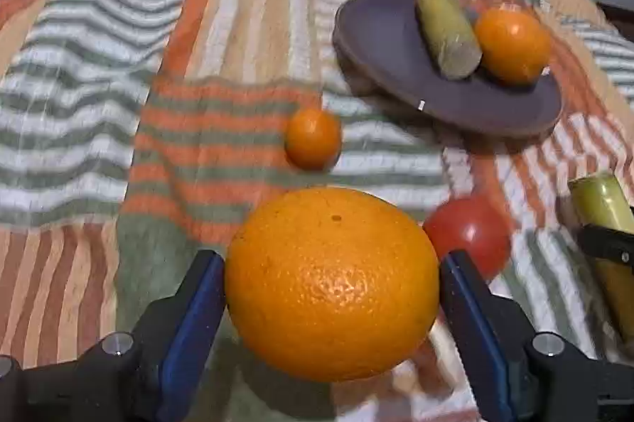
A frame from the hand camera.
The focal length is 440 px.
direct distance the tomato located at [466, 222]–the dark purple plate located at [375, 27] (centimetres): 20
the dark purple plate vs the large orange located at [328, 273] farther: dark purple plate
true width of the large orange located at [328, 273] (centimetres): 6
